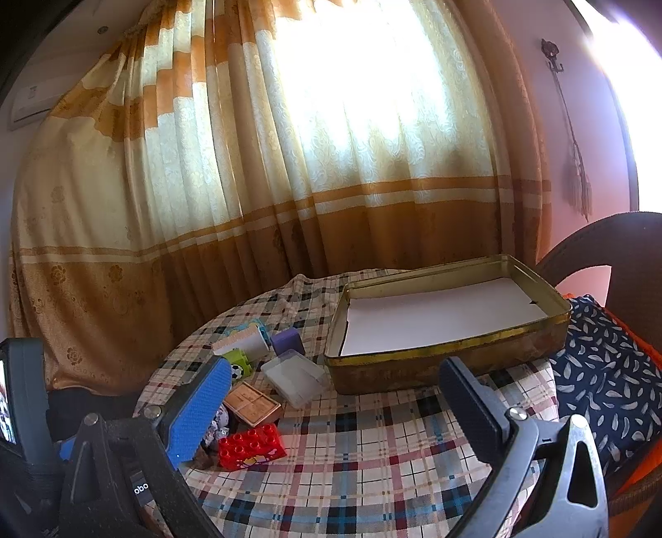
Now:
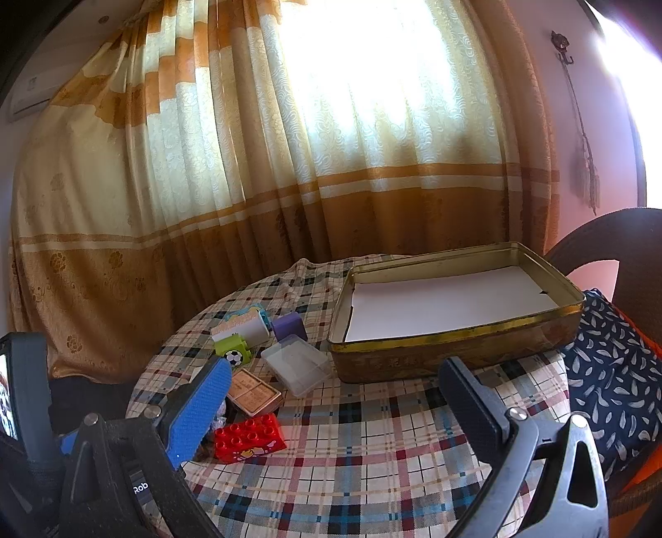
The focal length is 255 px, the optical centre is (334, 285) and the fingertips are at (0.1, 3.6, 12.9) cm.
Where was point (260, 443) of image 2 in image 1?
[262, 452]
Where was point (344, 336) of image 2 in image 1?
[340, 350]
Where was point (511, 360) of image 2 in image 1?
[500, 369]
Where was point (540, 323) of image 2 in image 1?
[528, 333]
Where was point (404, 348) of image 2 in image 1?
[396, 361]
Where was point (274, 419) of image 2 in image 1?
[274, 429]
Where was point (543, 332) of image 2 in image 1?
[532, 342]
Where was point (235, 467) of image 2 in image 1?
[238, 474]
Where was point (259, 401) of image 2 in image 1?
[260, 412]
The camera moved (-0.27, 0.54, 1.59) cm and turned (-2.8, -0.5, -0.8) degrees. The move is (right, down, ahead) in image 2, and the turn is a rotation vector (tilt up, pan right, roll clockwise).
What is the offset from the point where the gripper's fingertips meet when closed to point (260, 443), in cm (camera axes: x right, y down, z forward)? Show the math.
Same point in image 1: (262, 452)
Lens distortion: too large to triangulate
Depth ≈ 17.8 cm
Right of the camera ≈ -6.2 cm
Down from the camera ≈ 13.3 cm
Offset = (right, down, depth) − fingertips = (-6.2, 13.3, 17.8) − (0.1, 3.6, 12.9) = (-6.3, 9.7, 4.9) cm
Would closing now pinch that exact spot? no
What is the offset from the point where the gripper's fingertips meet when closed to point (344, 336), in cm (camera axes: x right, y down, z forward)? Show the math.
Same point in image 1: (340, 350)
Lens distortion: small
Corrected for the turn = (340, 350) rotated by (2.8, 0.5, 0.8) degrees = (341, 337)
Shift in x = 341 − 344 = -3 px, too small to triangulate
Depth ≈ 31.1 cm
Right of the camera = (x − centre x) × depth / focal length = (344 − 334) × 31.1 / 255 = 1.2 cm
Down from the camera = (y − centre y) × depth / focal length = (336 − 285) × 31.1 / 255 = 6.2 cm
Offset = (right, down, depth) − fingertips = (1.2, 6.2, 31.1) − (0.1, 3.6, 12.9) = (1.1, 2.6, 18.2) cm
Would closing now pinch that exact spot? no
